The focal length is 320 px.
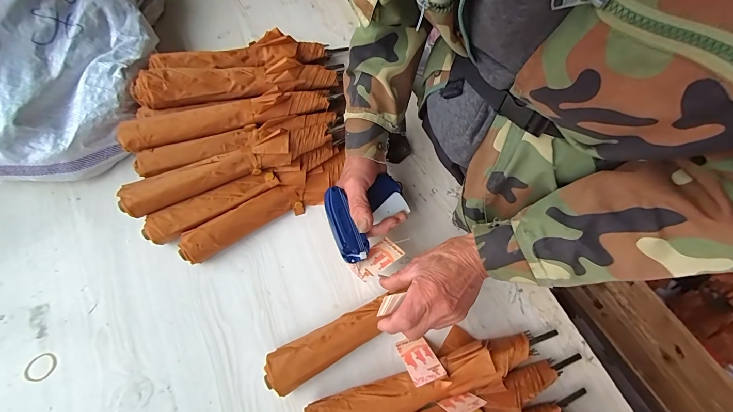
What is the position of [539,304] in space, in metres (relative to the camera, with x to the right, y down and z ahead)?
(0.259, 0.147, 0.483)

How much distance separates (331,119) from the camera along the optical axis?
52.8 cm

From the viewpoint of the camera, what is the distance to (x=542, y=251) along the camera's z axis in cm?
34.8

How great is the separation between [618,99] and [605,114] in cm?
1.7

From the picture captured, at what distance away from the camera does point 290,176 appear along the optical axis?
49.8 centimetres

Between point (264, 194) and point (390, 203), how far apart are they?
0.625 ft

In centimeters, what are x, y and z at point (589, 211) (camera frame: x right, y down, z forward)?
(22.5, 0.5, 32.7)

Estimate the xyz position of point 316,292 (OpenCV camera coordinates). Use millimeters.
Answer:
(-73, 127, 472)

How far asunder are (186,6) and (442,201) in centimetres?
68.0

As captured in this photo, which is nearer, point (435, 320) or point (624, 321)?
point (435, 320)

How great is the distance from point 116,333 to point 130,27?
0.480 metres

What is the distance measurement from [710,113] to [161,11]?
86.7 cm

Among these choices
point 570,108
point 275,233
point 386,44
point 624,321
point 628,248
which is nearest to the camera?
point 570,108

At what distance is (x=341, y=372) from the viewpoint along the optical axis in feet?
1.399

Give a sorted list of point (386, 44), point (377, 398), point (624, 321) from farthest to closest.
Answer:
point (624, 321) > point (386, 44) > point (377, 398)

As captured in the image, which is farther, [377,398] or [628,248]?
[377,398]

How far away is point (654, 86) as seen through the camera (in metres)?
0.189

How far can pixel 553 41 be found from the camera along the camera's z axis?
0.226 metres

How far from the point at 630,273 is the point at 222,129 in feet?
1.777

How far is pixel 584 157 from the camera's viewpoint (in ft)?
1.138

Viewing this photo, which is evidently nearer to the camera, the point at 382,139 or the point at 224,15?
the point at 382,139

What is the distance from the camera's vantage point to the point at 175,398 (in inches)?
15.59

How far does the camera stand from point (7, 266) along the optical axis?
0.453m
